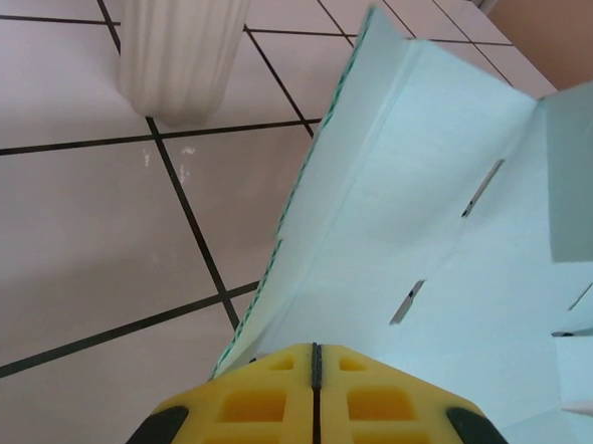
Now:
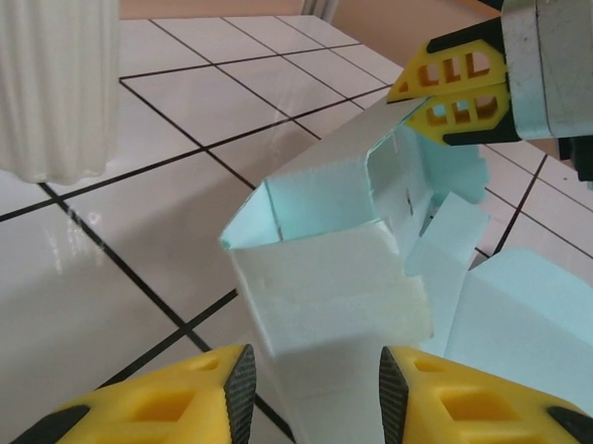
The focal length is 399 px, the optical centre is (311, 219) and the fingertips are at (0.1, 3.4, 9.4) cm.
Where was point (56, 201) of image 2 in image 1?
[155, 138]
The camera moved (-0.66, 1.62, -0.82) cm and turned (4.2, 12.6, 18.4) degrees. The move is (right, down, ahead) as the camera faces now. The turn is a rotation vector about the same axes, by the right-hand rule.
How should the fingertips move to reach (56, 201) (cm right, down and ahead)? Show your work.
Same point in image 1: (155, 138)
Lens distortion: small
Corrected for the turn = (155, 138) rotated by (-4.2, -12.6, -18.4) degrees = (30, 234)
Shift in y = 234 − 201 = 33 px
Pixels from centre = 234 − 219 = 15 px
Depth = (focal length × move down − pixels from centre × move ahead) / shift = (399 × 1.62 − 15 × (-0.82)) / 33 = (646.38 − (-12.3)) / 33 = 658.68 / 33 = 20.0 cm
Right of the camera ≈ -13.0 cm
Down from the camera ≈ -0.9 cm
Offset = (right, down, depth) − fingertips = (-13.0, -0.9, 20.0) − (0.1, 3.4, 9.4) = (-13.1, -4.3, 10.6) cm
Between the fingers? no
